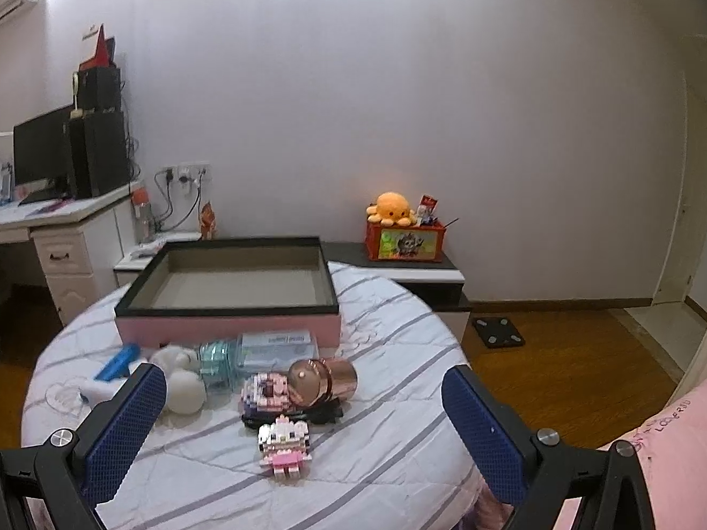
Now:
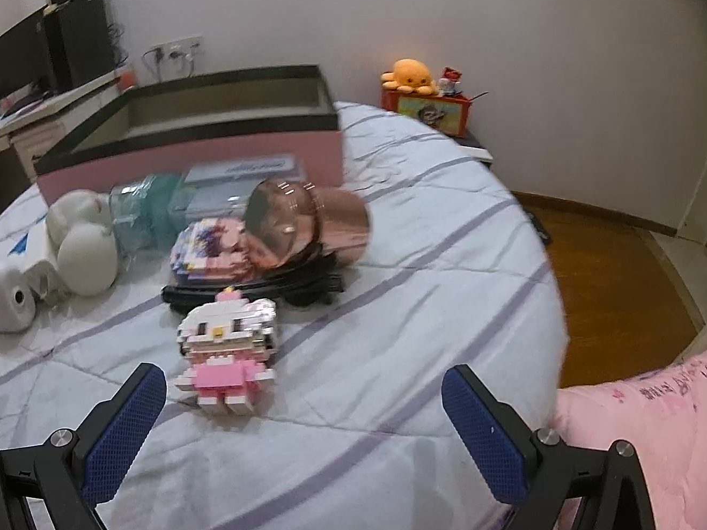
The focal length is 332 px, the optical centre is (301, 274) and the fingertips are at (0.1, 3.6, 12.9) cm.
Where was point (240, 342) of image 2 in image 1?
[294, 443]
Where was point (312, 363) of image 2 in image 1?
[328, 453]
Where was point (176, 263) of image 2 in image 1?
[247, 401]
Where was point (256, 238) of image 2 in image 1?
[294, 389]
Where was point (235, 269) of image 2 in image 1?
[283, 405]
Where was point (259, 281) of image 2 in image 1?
[297, 412]
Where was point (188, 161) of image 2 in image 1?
[239, 330]
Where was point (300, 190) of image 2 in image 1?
[319, 365]
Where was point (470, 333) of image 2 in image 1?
[411, 436]
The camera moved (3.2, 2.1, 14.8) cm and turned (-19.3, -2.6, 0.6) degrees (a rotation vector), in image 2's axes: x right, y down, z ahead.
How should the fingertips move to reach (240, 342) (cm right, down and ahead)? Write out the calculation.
In image 1: (294, 443)
Lens distortion: significant, but it mostly cancels in the depth
Corrected for the turn = (294, 443) rotated by (19.3, 2.6, -0.6) degrees = (310, 319)
Shift in x = 310 - 240 = 70 px
Pixels from centre = 310 - 301 = 9 px
Depth = (focal length * move right - pixels from centre * move ahead) / shift = (332 * 3.2 - 9 * 14.8) / 70 = (1062.4 - 133.2) / 70 = 929.2 / 70 = 13.3 cm
Right of the camera = (x - centre x) * depth / focal length = (240 - 301) * 13.3 / 332 = -2.4 cm
Down from the camera = (y - centre y) * depth / focal length = (342 - 274) * 13.3 / 332 = 2.7 cm
From the fingertips = (right, down, depth) - fingertips = (-2.4, 2.7, 13.3) - (0.1, 3.6, 12.9) = (-2.5, -0.9, 0.4) cm
Between the fingers? maybe
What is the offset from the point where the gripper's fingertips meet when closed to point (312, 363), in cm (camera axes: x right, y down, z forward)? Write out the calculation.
In image 1: (328, 453)
Lens distortion: too large to triangulate
Estimated depth ~ 14.4 cm
Right of the camera = (x - centre x) * depth / focal length = (312 - 301) * 14.4 / 332 = 0.5 cm
Down from the camera = (y - centre y) * depth / focal length = (363 - 274) * 14.4 / 332 = 3.9 cm
From the fingertips = (right, down, depth) - fingertips = (0.5, 3.9, 14.4) - (0.1, 3.6, 12.9) = (0.4, 0.3, 1.5) cm
Between the fingers? maybe
